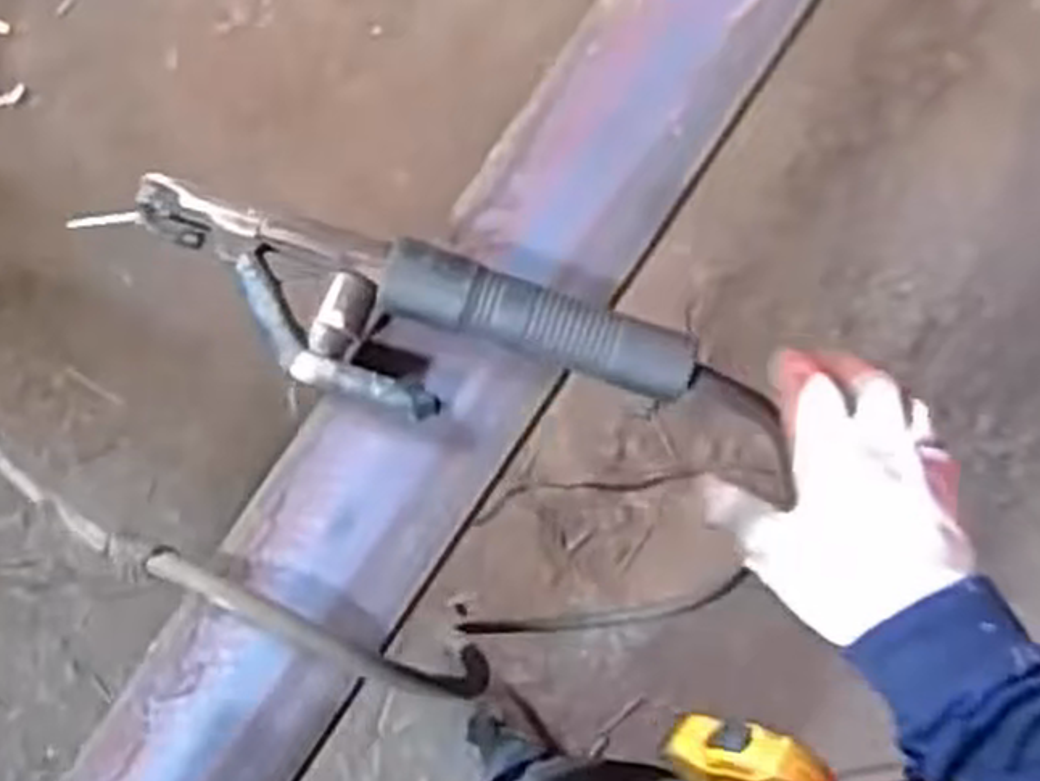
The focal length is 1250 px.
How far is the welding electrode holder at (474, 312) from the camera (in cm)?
66.0
